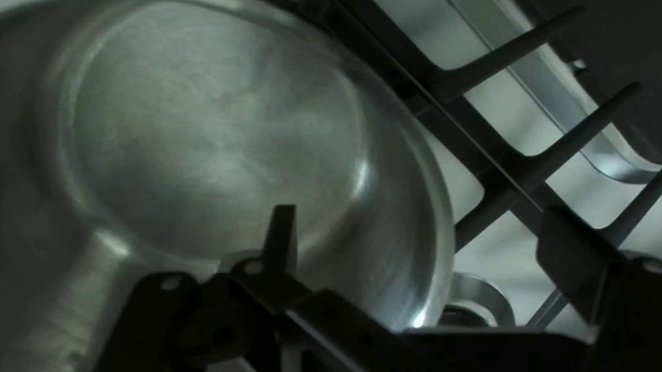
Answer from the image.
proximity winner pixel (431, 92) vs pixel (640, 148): pixel (431, 92)
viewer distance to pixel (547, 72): 12 inches
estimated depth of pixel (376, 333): 3 inches
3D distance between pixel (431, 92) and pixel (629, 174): 8 inches
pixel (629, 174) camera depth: 13 inches
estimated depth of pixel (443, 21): 11 inches
